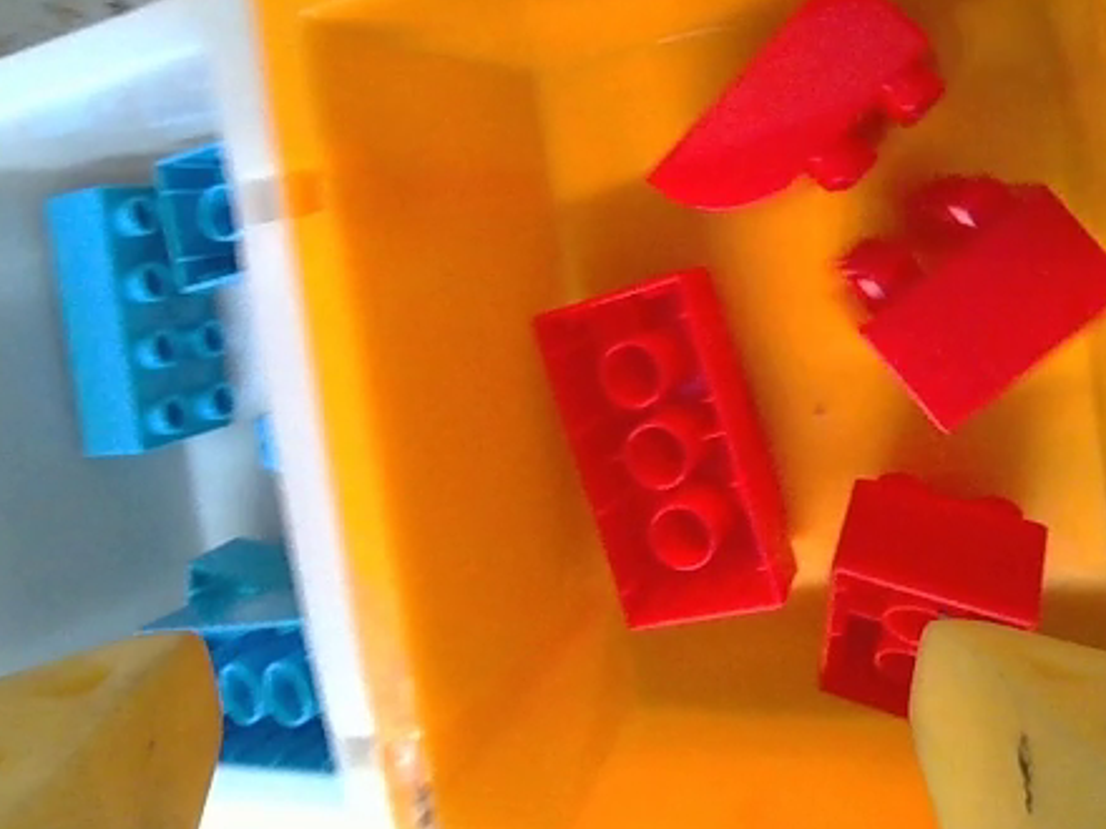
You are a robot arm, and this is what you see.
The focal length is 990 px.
Q: Who is nearer to the camera, the red lego at <664, 435> or the blue brick at <147, 342>? Answer in a sentence.
A: Between the red lego at <664, 435> and the blue brick at <147, 342>, the one more in the foreground is the red lego.
Q: Measure longest side of the blue brick at <147, 342>. Answer in a sentence.
A: The overall length of the blue brick at <147, 342> works out to 6.2 cm.
Q: Find the true width of the red lego at <664, 435>. Answer in a sentence.
A: The breadth of the red lego at <664, 435> is about 3.6 cm.
